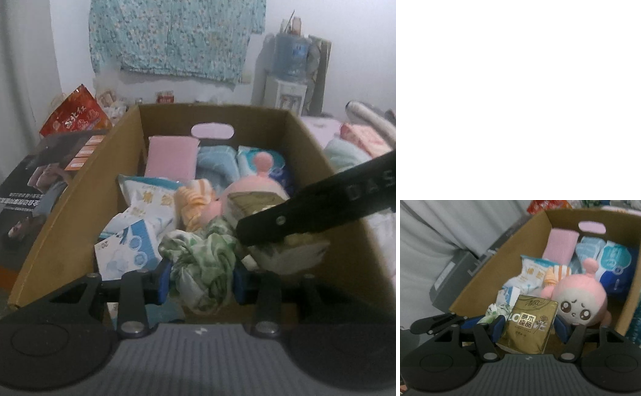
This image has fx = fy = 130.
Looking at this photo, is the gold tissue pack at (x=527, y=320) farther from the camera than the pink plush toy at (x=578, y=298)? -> no
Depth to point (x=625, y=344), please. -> Estimated at 55 mm.
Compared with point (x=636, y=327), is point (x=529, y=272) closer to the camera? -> no
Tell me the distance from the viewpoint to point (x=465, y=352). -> 60 mm.
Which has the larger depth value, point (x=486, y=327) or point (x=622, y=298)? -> Point (x=622, y=298) is more distant.
